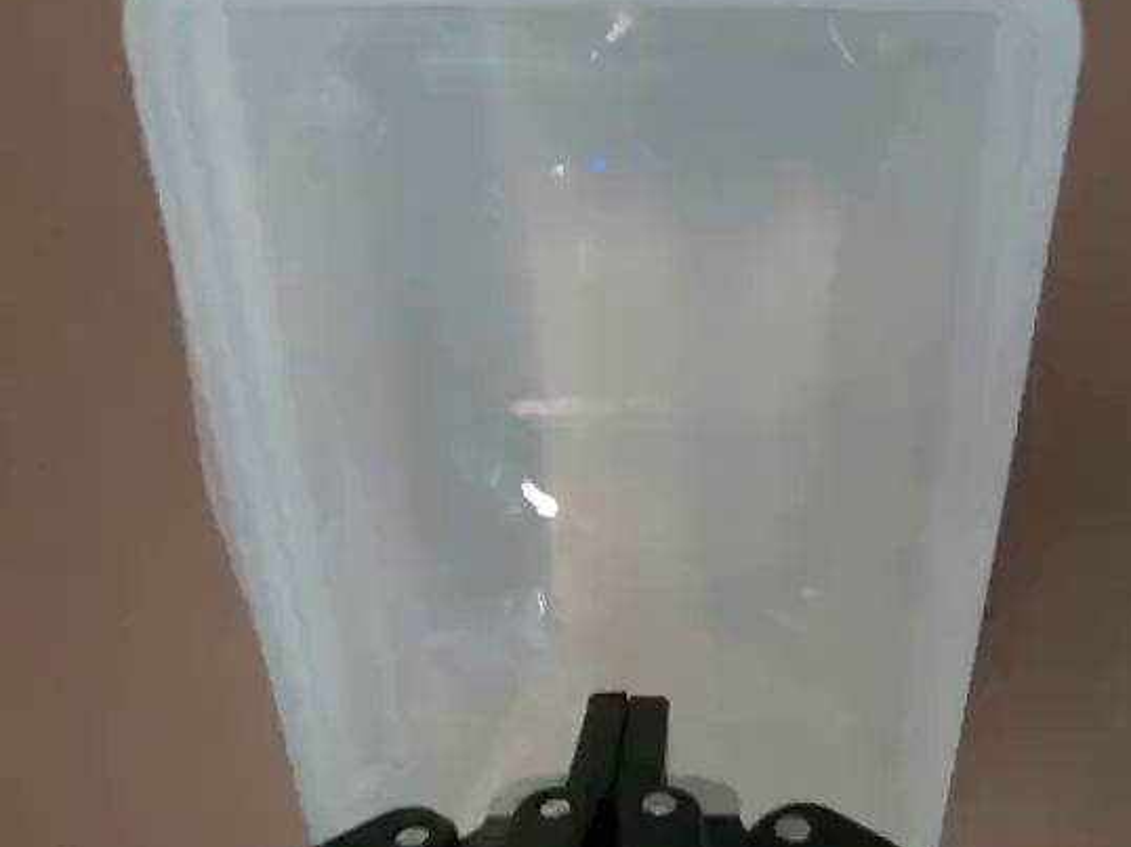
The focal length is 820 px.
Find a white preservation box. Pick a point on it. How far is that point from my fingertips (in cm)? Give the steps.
Where the fingertips would meet: pixel (630, 730), depth ≈ 15.6 cm
White preservation box: pixel (610, 263), depth ≈ 23.9 cm
Ahead = object depth − fingertip depth = 23.9 − 15.6 = 8.3 cm
Right of the fingertips ≈ -1.0 cm
Down from the fingertips ≈ -10.8 cm
Straight-line distance = √(ahead² + right² + down²) = √(8.3² + (-1.0)² + (-10.8)²) = 13.7 cm
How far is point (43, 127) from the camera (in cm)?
23.7
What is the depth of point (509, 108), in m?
0.224
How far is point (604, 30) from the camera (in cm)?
21.6
